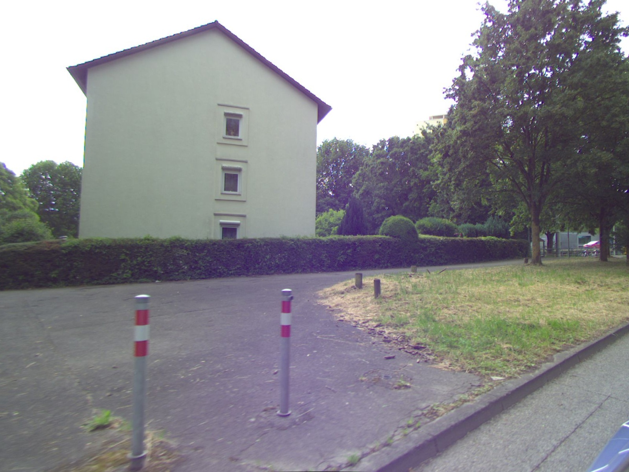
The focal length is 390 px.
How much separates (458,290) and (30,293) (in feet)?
36.3

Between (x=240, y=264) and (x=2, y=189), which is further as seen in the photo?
(x=2, y=189)

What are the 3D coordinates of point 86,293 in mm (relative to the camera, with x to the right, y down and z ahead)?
(-6135, 1480, 10653)

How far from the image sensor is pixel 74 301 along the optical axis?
356 inches

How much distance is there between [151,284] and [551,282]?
11728mm

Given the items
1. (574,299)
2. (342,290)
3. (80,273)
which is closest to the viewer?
(574,299)

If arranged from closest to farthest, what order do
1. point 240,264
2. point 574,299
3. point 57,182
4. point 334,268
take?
point 574,299 < point 240,264 < point 334,268 < point 57,182

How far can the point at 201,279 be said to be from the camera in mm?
14684

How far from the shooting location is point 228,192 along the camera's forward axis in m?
19.2

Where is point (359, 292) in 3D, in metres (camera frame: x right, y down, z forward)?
(1.04, 1.25, 9.05)

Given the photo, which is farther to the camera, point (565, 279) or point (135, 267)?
point (135, 267)

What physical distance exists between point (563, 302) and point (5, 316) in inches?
409

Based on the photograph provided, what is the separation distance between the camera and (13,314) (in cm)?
741

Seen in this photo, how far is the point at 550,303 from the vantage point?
7.24 meters

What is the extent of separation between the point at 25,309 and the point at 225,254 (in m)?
7.99

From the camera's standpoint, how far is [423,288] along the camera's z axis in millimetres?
8620

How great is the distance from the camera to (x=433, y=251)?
69.8ft

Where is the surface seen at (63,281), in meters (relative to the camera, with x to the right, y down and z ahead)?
(-8.17, 1.44, 12.90)

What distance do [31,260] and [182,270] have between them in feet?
15.2

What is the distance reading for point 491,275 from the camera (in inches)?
463

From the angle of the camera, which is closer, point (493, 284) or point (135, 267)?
point (493, 284)

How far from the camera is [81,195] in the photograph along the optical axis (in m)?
17.3

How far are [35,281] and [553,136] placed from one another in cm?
2084
